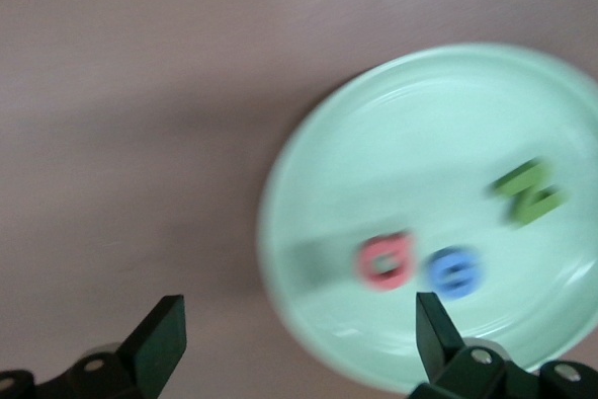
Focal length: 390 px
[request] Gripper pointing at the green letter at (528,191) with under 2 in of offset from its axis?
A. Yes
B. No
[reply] B
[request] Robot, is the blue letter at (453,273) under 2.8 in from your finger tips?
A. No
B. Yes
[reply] A
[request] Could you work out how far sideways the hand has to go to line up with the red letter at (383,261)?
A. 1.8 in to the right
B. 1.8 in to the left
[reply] A
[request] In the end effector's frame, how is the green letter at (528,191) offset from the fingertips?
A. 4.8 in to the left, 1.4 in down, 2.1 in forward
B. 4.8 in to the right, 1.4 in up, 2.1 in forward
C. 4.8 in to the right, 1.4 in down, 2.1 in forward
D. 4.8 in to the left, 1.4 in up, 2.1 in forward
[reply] B
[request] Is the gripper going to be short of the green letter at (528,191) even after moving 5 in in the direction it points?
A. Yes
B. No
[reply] B
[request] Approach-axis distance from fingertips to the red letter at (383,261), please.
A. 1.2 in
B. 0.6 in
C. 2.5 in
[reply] C
